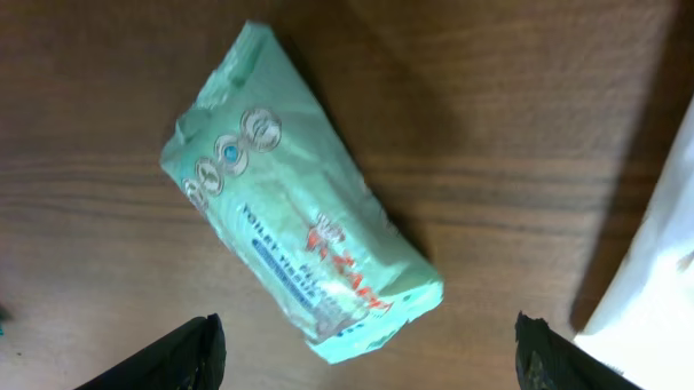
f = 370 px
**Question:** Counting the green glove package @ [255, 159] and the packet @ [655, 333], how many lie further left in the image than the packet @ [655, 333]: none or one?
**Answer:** One

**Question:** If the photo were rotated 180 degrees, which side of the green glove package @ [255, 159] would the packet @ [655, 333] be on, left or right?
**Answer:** Left

